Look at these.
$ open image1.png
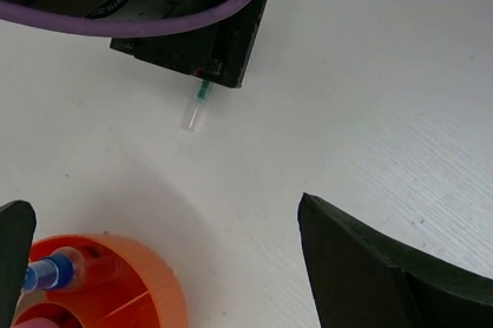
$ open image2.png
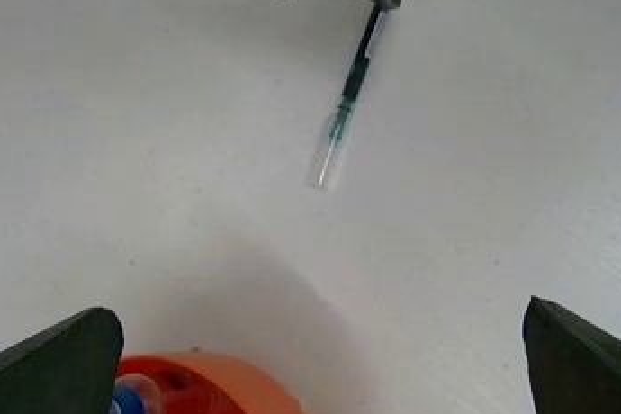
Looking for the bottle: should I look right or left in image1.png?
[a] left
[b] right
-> a
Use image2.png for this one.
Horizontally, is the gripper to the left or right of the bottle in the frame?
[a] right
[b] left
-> a
